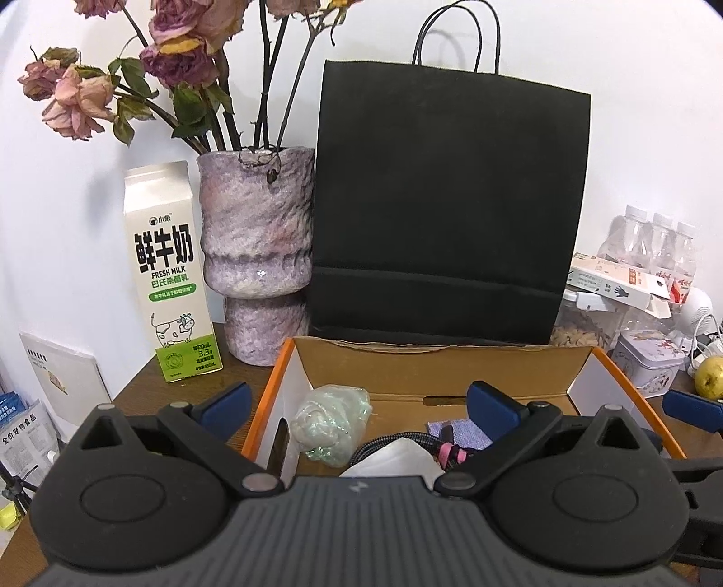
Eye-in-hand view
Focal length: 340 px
Tell me if the spot at 467,476 is farther away than the spot at 106,193. Yes or no? No.
Distance of the spot at 419,302 from the lens in cm? 32.4 centimeters.
Give me the range from the camera to the spot at 495,291. Report lengths in cm. 30.9 centimeters.
Next, the distance between the spot at 467,476 and the spot at 516,231. Report lengths in cm. 27.3 centimeters.
What depth would a depth sensor at the camera report for the spot at 132,403 in cm? 29.7 centimeters.
Estimate the distance from the camera to the spot at 516,231. Report lengths in cm. 28.3 centimeters.
